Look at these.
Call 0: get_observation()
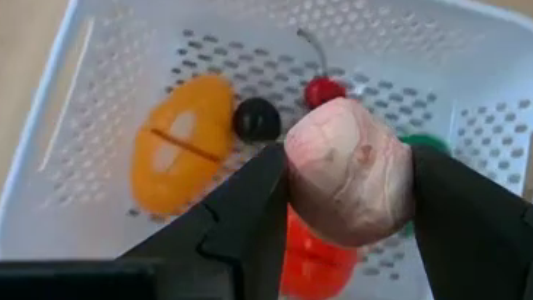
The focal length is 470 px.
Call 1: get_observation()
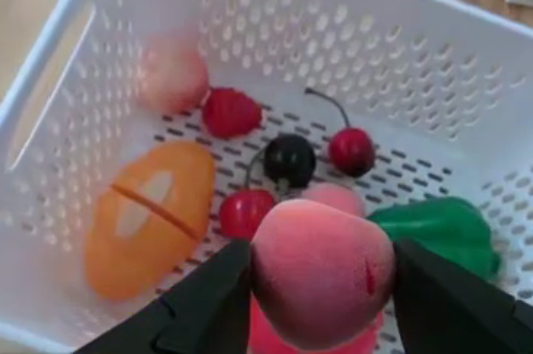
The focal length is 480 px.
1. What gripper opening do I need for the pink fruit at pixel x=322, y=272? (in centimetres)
2.9 cm
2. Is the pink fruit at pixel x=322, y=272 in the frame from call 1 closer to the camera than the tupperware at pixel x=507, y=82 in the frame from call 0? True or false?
true
